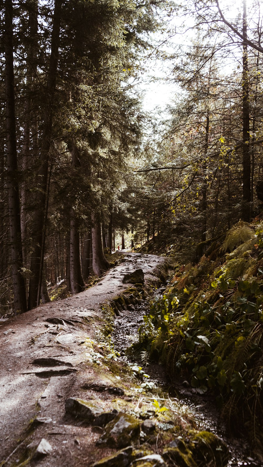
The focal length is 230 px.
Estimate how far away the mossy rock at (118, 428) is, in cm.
194.9
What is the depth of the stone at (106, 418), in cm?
215.8
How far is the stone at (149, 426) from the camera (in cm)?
204.7
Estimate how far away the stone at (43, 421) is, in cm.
217.8
